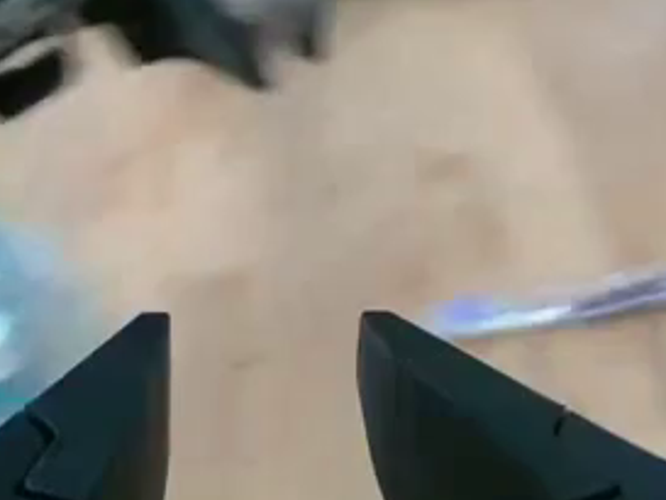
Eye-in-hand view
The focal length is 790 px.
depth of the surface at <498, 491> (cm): 7.2
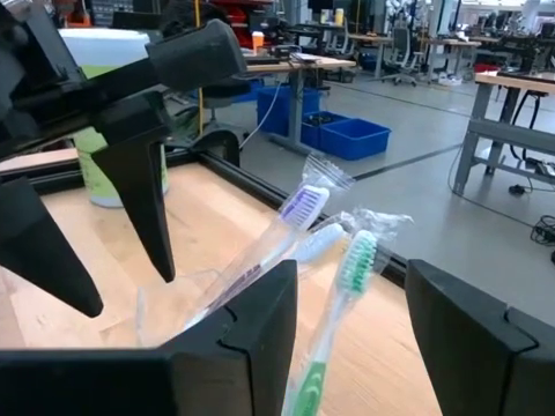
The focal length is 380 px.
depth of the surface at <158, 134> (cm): 15.9
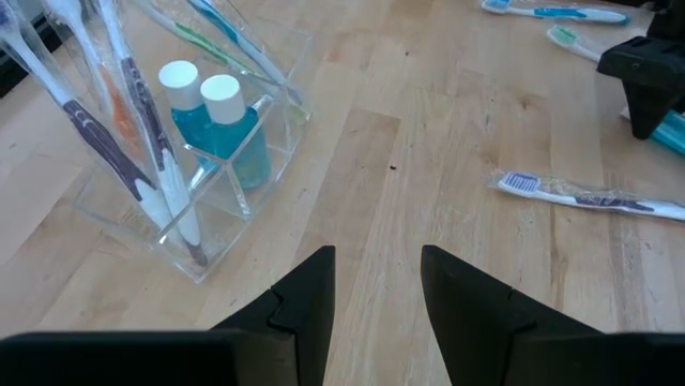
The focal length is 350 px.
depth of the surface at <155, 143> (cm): 18.8
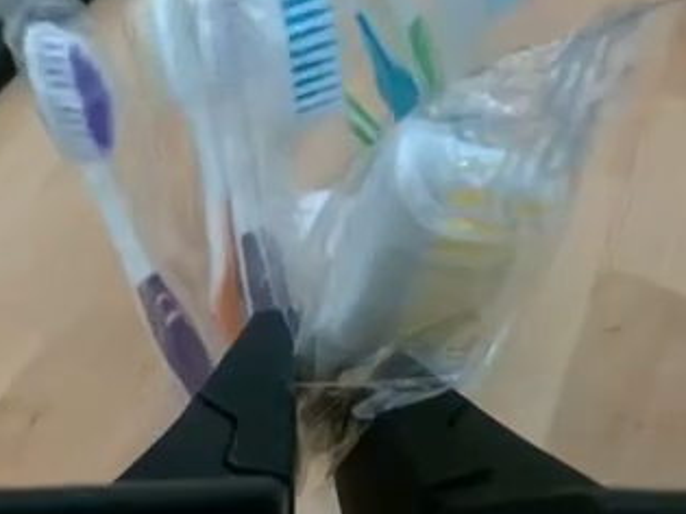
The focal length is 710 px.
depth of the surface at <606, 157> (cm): 34.2
